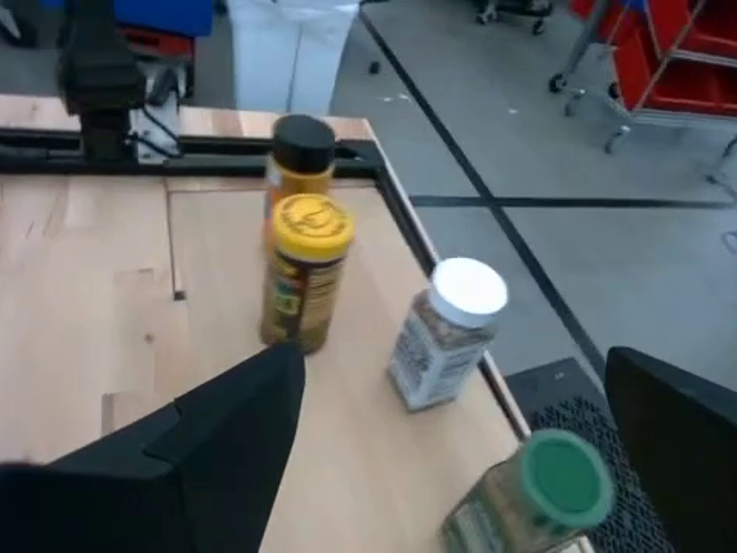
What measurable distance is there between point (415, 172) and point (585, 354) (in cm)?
105.8

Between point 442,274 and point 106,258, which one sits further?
point 106,258

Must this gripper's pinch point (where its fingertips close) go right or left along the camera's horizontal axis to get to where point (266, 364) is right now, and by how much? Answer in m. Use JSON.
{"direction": "left", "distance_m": 0.038}

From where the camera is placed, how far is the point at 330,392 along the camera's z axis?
1.112 feet

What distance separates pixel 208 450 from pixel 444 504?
26.8 centimetres

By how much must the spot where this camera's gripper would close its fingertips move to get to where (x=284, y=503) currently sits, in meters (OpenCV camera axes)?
(-0.067, 0.108, 0.176)

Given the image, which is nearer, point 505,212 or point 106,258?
point 106,258

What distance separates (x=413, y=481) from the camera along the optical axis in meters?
0.306

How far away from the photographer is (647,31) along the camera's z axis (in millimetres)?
2669

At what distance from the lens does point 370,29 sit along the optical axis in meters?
3.294

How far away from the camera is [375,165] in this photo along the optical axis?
2.562 ft

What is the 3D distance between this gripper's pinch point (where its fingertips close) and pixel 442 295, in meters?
0.171

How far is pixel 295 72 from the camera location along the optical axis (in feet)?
6.144

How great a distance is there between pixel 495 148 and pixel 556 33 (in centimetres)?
245.1

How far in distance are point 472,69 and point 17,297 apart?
3.189 m

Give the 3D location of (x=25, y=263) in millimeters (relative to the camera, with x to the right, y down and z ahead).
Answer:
(-356, -14, 549)

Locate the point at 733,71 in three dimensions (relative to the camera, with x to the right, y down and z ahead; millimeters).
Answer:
(2237, -1260, 2861)

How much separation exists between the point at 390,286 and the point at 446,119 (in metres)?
2.404

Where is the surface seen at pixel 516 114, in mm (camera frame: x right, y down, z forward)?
(875, -952, 2868)

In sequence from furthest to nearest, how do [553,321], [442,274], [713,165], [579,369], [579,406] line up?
[713,165]
[553,321]
[579,369]
[579,406]
[442,274]

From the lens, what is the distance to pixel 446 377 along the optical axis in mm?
312

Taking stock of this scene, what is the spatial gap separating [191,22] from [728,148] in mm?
3355

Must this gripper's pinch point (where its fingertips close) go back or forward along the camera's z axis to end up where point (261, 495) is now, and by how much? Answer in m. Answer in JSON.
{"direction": "back", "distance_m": 0.022}

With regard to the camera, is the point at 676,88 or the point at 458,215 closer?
the point at 458,215

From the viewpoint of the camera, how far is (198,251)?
61.0 centimetres

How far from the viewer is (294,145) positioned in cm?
34.6

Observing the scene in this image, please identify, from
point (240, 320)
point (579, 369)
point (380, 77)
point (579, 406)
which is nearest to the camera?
point (240, 320)
